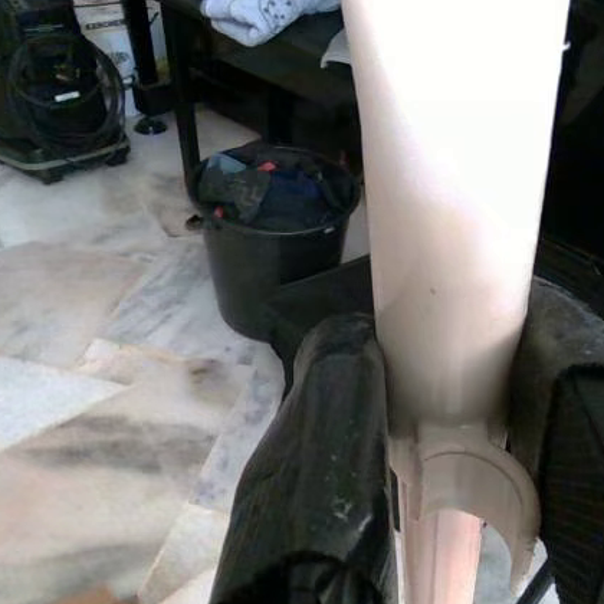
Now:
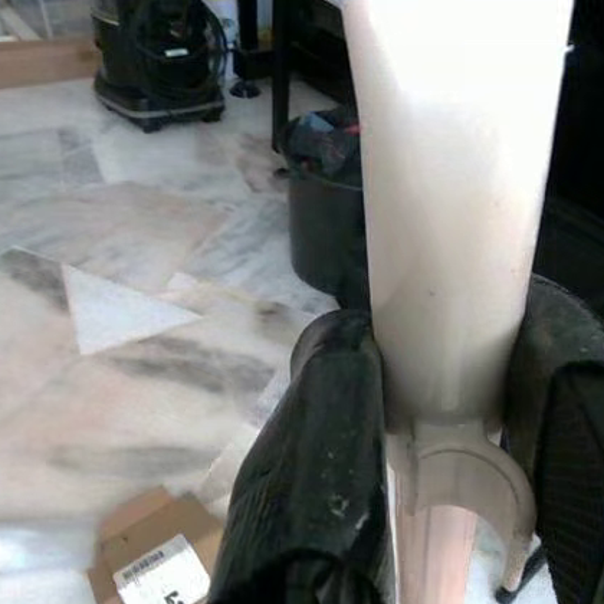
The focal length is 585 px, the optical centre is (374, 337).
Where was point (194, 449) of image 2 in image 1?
[133, 544]
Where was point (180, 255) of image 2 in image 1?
[96, 319]
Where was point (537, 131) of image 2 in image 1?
on the gripper
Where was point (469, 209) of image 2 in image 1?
moved
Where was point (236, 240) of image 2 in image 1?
[157, 294]
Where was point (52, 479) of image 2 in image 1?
out of view
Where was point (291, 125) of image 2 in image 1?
[200, 168]
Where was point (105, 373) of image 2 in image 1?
[22, 469]
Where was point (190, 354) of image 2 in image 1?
[118, 432]
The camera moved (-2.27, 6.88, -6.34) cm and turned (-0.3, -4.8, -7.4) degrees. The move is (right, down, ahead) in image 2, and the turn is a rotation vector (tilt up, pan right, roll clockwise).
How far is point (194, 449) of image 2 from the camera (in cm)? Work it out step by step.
In image 1: (133, 544)
Lens distortion: small
With the camera's turn undone = (133, 544) rotated by (0.3, 4.8, 7.4) degrees = (165, 506)
Parallax in y = 506 - 449 = 57 px
Pixels from centre = 506 - 337 = 169 px
Depth = (focal length * move down - pixels from centre * move ahead) / parallax = (585 * 6.88 - 169 * (-6.34)) / 57 = (4024.8 - (-1071.46)) / 57 = 5096.26 / 57 = 89.4 cm
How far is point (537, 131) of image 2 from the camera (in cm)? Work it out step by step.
In image 1: it moves with the camera, so can't triangulate
Estimated depth ~ 6.4 cm
